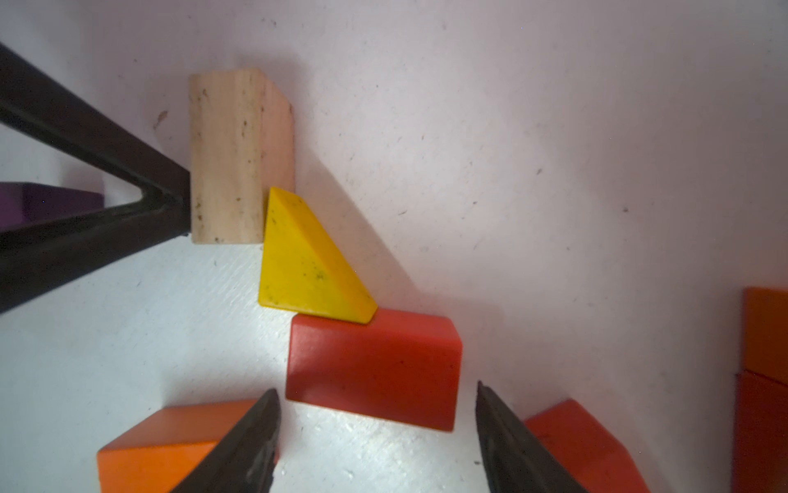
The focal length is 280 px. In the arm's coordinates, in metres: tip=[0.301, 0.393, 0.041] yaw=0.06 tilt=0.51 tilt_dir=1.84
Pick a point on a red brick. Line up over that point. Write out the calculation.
Red brick: pixel (374, 367)
Going straight down, the gripper lands at: (384, 403)
Gap right in the picture ≈ -0.003 m
Gap up in the picture ≈ 0.012 m
Picture right, in the arm's axes = (cos(yaw), sin(yaw)) = (cos(0.06), sin(0.06)) = (0.998, 0.060)
Picture up, in the arm's axes = (-sin(yaw), cos(yaw)) = (-0.060, 0.998)
Move = gap right * picture right + gap up * picture up = -0.003 * (0.998, 0.060) + 0.012 * (-0.060, 0.998) = (-0.004, 0.012) m
Goal = tip + move = (0.301, 0.393) + (-0.004, 0.012) = (0.297, 0.405) m
Length of the move = sqrt((-0.004)^2 + 0.012^2) = 0.013 m
Lined up to begin with (within 0.02 m)? 0.013 < 0.02, so yes
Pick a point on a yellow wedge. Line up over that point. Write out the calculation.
Yellow wedge: pixel (307, 264)
Going straight down, the gripper lands at: (384, 403)
Gap right in the picture ≈ -0.027 m
Gap up in the picture ≈ 0.045 m
Picture right, in the arm's axes = (cos(yaw), sin(yaw)) = (cos(0.06), sin(0.06)) = (0.998, 0.060)
Picture up, in the arm's axes = (-sin(yaw), cos(yaw)) = (-0.060, 0.998)
Move = gap right * picture right + gap up * picture up = -0.027 * (0.998, 0.060) + 0.045 * (-0.060, 0.998) = (-0.030, 0.043) m
Goal = tip + move = (0.301, 0.393) + (-0.030, 0.043) = (0.271, 0.436) m
Length of the move = sqrt((-0.030)^2 + 0.043^2) = 0.052 m
Lined up to begin with (within 0.02 m)? 0.052 >= 0.02, so no
